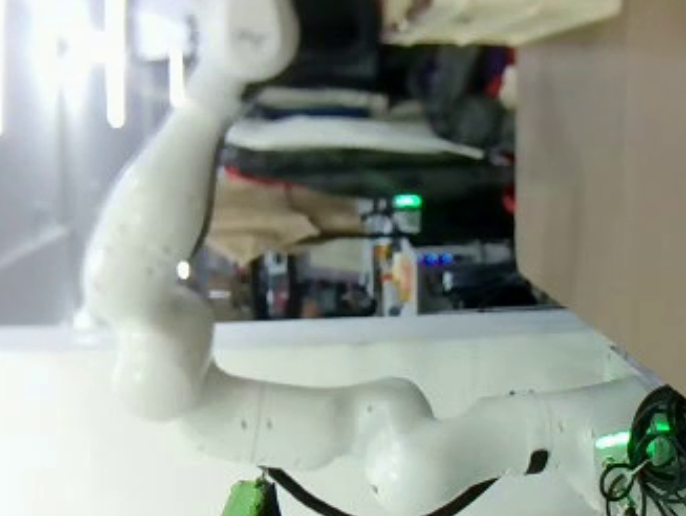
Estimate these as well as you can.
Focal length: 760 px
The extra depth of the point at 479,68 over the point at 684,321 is 4 ft.
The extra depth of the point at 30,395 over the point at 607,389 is 2 ft.
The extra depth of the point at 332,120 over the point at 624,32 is 4 ft.
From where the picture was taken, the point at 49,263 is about 10 ft away.
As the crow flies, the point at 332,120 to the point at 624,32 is 4 ft.
